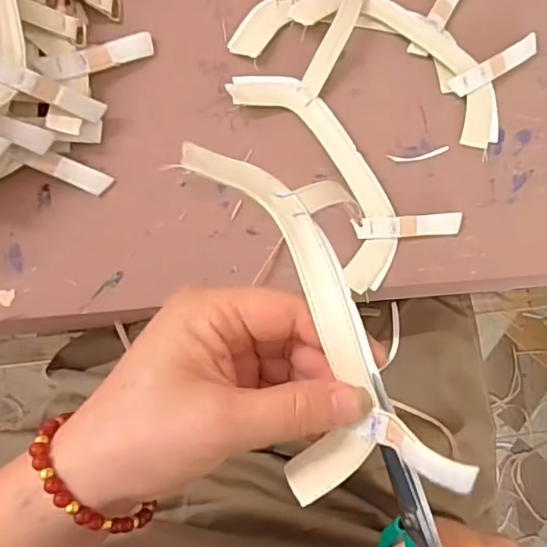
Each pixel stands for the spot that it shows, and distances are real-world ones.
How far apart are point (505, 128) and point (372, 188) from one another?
106 millimetres

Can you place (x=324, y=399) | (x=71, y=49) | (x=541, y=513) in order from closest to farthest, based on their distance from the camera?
(x=324, y=399) < (x=71, y=49) < (x=541, y=513)

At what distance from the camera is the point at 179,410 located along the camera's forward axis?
208mm

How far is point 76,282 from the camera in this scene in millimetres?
360

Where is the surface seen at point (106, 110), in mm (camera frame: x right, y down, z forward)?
(-98, -100, 366)

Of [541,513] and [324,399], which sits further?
[541,513]

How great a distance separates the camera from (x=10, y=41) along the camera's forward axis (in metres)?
0.33

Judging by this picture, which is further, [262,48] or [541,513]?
[541,513]

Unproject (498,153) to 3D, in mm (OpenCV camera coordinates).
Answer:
(157, -82, 374)

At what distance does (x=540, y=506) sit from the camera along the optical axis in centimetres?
101.8

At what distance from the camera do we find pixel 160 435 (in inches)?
8.19

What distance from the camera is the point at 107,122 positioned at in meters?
0.37

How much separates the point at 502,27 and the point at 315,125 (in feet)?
0.50

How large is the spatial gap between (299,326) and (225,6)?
25.4 cm

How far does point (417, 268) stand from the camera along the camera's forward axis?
36.2cm

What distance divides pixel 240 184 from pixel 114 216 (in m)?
0.15

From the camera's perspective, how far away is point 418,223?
362 mm

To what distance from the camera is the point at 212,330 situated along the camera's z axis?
0.22 meters

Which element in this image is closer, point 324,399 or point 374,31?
point 324,399

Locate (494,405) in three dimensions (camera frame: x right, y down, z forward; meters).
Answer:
(0.429, 0.255, 1.038)

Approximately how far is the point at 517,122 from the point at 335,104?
5.04 inches

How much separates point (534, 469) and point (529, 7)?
91.2cm

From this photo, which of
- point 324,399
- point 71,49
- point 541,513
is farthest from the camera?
point 541,513
